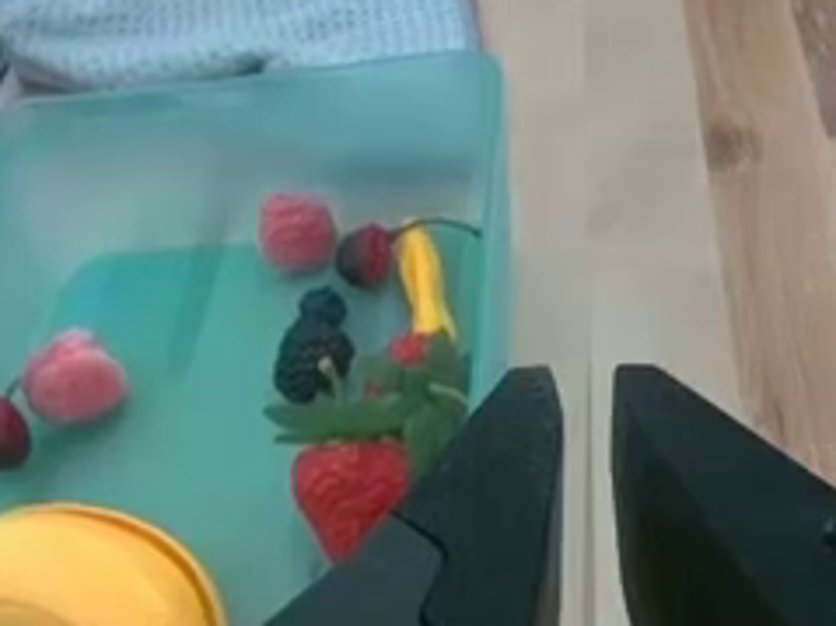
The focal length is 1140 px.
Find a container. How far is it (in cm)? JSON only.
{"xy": [89, 218], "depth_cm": 42.2}
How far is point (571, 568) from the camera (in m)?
0.305
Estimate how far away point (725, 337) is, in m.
0.353
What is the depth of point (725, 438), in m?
0.086
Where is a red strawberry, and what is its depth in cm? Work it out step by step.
Location: (351, 473)
Edges: (308, 520), (387, 441)
Size in pixels = sqrt((387 - 308)**2 + (520 - 441)**2) = 112 px
Real size ~ 2.5 cm
Distance = focal length * real size / size in pixels = 1140 * 2.5 / 112 = 25.4 cm
